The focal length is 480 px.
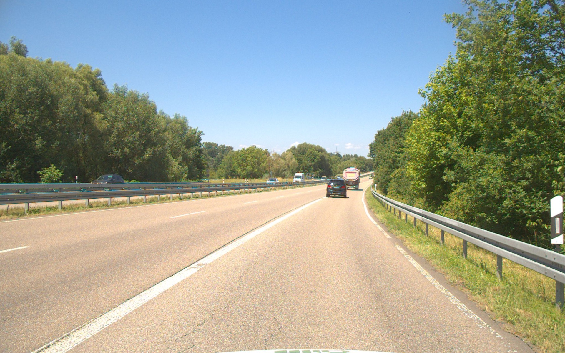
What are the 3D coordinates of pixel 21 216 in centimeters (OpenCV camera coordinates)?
(-888, 137, 1590)

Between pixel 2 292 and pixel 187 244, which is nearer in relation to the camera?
pixel 2 292

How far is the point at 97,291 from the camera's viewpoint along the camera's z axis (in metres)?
6.02

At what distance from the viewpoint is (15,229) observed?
12213 millimetres

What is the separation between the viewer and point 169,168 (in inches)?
2889

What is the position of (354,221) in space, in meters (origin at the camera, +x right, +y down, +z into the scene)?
(2.54, 1.72, 17.92)

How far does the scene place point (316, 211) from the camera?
22.6 m

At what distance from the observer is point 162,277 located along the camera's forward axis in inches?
269

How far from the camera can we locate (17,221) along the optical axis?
14070 millimetres

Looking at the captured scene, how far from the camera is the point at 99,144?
5710 centimetres

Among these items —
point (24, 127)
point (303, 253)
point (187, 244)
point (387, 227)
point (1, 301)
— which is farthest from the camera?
point (24, 127)

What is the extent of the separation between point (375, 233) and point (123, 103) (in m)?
53.4

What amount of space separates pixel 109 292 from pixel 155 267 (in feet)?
5.52

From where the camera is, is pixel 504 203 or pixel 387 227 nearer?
pixel 504 203

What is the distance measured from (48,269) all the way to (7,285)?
1024 millimetres

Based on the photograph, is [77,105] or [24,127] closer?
[24,127]

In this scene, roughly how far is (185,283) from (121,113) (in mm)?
58068

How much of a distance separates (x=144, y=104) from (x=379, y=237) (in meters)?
56.0

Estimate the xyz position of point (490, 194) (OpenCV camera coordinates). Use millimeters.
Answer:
(5436, 539, 12716)

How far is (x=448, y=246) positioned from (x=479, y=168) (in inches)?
92.6

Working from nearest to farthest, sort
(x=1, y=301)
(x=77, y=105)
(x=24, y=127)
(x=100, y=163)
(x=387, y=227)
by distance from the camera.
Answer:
1. (x=1, y=301)
2. (x=387, y=227)
3. (x=24, y=127)
4. (x=77, y=105)
5. (x=100, y=163)

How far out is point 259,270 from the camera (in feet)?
25.3

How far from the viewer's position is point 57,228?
12.7 meters
